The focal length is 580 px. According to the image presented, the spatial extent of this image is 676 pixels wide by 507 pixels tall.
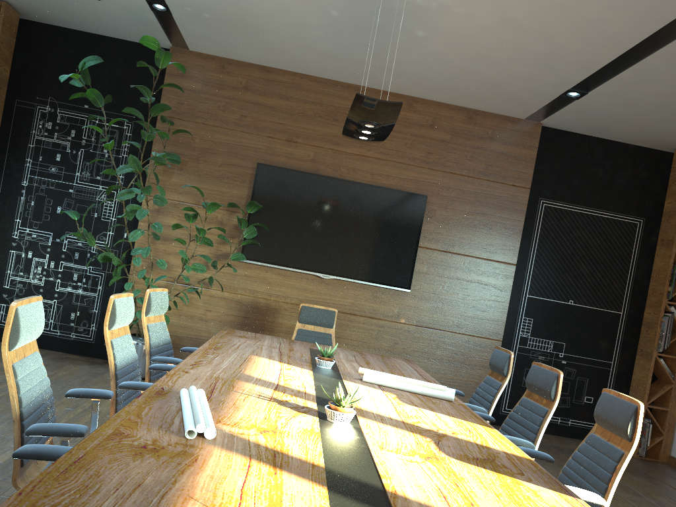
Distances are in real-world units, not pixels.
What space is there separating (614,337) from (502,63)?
3763 millimetres

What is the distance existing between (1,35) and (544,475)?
6810 millimetres

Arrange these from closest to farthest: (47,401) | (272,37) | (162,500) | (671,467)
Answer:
(162,500)
(47,401)
(272,37)
(671,467)

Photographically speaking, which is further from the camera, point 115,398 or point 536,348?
point 536,348

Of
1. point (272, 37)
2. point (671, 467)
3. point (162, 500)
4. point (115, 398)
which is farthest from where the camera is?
point (671, 467)

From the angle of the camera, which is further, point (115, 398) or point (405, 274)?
point (405, 274)

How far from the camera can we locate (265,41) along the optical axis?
6.06m

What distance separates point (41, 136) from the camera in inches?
266

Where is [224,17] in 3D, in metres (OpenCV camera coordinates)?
(-1.09, -2.54, 5.64)

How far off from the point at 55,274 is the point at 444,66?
4.91 m

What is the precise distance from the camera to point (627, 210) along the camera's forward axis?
723cm

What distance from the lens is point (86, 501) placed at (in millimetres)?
1451

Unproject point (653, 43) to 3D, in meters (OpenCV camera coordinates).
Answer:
(2.50, -1.88, 4.64)

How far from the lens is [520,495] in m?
2.12

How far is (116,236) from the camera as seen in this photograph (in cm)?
684

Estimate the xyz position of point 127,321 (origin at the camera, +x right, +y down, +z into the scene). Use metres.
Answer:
(-1.29, 0.25, 3.59)

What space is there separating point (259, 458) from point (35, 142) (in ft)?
20.2

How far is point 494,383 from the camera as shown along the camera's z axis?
15.4ft

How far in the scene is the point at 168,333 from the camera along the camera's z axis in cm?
459

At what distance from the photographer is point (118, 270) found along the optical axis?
6.23 meters

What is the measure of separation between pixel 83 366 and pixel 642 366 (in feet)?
21.0

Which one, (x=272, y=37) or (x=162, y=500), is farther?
(x=272, y=37)

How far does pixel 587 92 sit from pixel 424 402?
157 inches
